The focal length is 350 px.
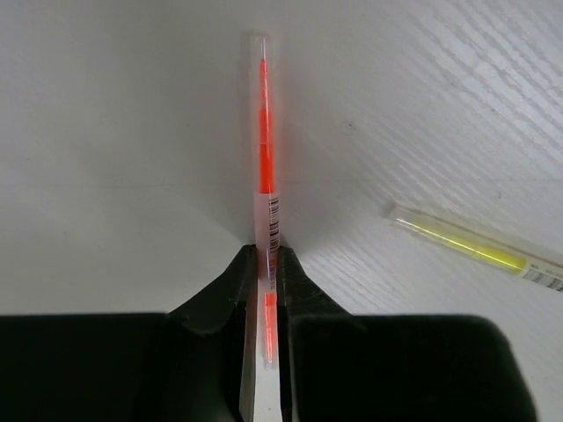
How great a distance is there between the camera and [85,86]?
0.13 meters

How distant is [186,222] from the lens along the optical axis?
0.15 metres

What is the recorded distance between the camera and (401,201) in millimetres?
134

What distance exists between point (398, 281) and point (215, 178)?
91 millimetres

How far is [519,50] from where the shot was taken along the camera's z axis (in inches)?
4.17

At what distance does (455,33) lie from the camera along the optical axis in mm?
106

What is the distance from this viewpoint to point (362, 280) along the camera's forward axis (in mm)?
153

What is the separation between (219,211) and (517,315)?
139 mm

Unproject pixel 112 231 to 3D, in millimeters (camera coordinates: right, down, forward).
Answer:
(-81, 7, 161)

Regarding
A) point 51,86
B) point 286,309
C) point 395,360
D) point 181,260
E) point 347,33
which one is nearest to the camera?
point 395,360

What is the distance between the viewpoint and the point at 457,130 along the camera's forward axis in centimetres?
11.9

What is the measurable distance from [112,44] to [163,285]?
0.11 meters

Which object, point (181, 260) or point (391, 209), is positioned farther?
point (181, 260)

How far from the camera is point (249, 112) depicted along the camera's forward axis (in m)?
0.13

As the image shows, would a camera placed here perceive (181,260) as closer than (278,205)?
No

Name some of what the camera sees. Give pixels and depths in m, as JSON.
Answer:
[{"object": "yellow-green pen", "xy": [466, 249], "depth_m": 0.139}, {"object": "thin orange pen", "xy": [264, 132], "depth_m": 0.127}]

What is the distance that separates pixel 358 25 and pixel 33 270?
7.63 inches

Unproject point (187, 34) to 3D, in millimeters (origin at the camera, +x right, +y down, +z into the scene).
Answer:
(-33, -62, 117)
